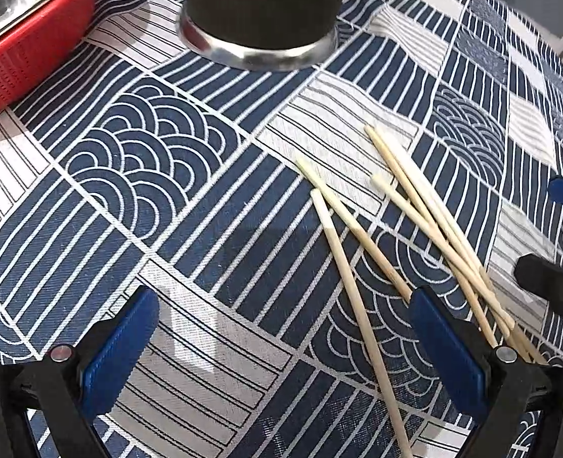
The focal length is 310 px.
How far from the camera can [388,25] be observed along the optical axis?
0.706 ft

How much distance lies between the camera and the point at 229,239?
13.4 cm

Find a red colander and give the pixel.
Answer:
(5, 28)

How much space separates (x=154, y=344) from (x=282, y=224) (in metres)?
0.077

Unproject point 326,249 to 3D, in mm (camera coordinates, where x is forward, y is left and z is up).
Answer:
(141, -20, -9)

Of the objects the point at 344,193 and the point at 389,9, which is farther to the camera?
the point at 389,9

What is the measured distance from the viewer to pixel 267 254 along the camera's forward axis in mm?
135

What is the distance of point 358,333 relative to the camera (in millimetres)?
131

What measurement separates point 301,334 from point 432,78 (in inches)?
8.21

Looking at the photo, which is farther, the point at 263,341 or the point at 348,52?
the point at 348,52

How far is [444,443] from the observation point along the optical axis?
11.7 cm

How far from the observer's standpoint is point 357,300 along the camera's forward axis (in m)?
0.132

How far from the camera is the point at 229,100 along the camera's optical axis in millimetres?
158

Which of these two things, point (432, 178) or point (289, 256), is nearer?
point (289, 256)

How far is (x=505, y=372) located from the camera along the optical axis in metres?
0.058

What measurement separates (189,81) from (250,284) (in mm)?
117

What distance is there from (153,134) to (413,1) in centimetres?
31.1

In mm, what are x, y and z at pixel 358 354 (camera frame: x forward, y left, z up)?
(128, -34, -56)
